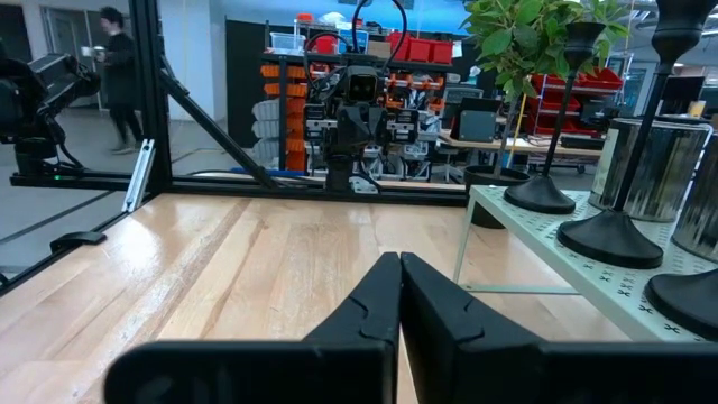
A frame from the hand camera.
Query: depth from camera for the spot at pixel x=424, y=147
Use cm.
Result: 235.1 cm.
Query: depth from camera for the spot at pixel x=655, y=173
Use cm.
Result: 33.0 cm.
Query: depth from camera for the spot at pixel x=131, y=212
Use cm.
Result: 62.3 cm.
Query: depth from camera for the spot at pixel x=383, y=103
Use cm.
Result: 60.4 cm.
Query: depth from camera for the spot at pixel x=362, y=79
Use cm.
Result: 55.9 cm.
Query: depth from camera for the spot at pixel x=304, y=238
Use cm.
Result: 57.2 cm.
